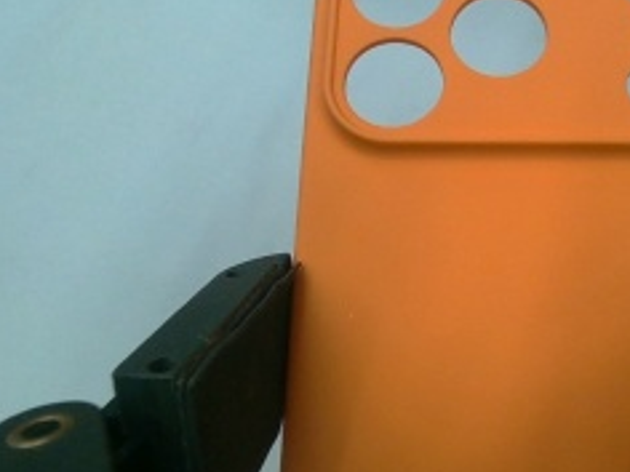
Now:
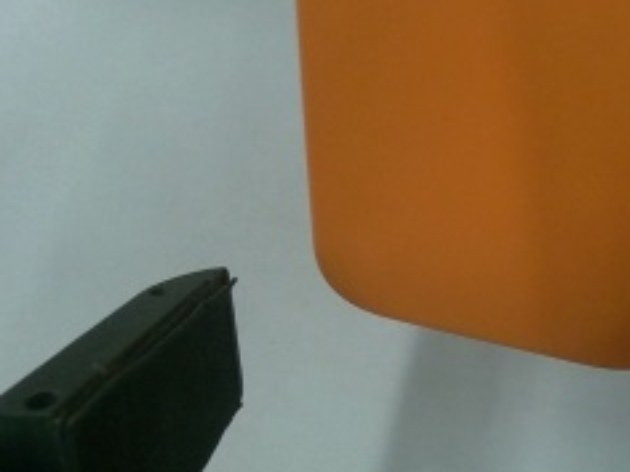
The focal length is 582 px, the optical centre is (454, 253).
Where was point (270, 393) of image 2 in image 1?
hidden
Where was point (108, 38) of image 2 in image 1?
[289, 29]
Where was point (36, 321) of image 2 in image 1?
[223, 261]
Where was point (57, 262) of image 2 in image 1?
[242, 213]
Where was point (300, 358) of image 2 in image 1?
hidden
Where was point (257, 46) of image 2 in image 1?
hidden
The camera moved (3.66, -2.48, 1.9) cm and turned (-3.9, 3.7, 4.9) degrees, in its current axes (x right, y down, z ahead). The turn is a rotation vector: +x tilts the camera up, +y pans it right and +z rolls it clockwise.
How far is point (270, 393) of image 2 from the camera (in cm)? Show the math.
Same point in image 1: hidden, so can't triangulate
Depth ≈ 17.0 cm
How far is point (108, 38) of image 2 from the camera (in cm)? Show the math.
Same point in image 1: (289, 29)
Lens distortion: small
Corrected for the turn = (289, 29) rotated by (3.9, -3.7, -4.9) degrees = (221, -6)
Disparity in x = 221 − 108 = 113 px
Pixels from centre = 221 − 454 = -233 px
Depth = (focal length × move right − pixels from centre × move ahead) ÷ disparity = (582 × 3.66 − (-233) × 1.9) ÷ 113 = (2130.12 − (-442.7)) ÷ 113 = 2572.82 ÷ 113 = 22.8 cm
